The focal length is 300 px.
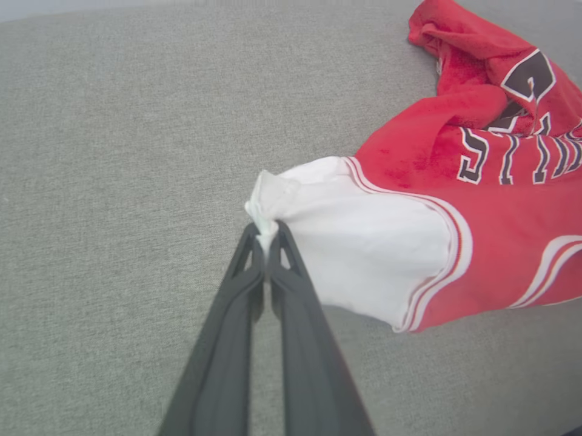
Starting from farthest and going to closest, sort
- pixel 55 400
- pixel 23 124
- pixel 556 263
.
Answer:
pixel 23 124, pixel 556 263, pixel 55 400

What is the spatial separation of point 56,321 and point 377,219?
20.4cm

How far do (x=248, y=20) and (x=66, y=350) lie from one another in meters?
0.354

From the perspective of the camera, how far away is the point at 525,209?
21.9cm

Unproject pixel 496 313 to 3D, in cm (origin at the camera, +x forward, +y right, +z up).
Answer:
(22.3, 15.3, -7.1)

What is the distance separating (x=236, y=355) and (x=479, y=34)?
33.7 centimetres

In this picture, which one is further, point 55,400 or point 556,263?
point 556,263

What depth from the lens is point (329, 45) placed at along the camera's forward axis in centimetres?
31.4

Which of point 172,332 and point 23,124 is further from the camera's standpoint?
point 23,124

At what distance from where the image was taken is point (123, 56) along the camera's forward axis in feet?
0.923

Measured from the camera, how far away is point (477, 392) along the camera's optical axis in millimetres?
206

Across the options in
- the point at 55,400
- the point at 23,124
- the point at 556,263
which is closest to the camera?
the point at 55,400

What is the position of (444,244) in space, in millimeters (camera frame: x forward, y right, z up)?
(145, 74, -13)

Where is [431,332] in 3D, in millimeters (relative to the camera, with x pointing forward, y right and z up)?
(211, 98, -80)

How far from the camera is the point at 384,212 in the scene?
135 millimetres

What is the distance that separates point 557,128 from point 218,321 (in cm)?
33.5

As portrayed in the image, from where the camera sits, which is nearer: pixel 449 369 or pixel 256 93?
pixel 449 369

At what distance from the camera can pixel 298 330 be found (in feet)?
0.218

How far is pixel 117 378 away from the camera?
176mm

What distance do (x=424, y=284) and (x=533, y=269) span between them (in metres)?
0.095

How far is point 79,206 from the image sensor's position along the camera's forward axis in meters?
0.209

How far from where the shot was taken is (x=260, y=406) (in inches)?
7.01

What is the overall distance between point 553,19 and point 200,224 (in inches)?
22.60
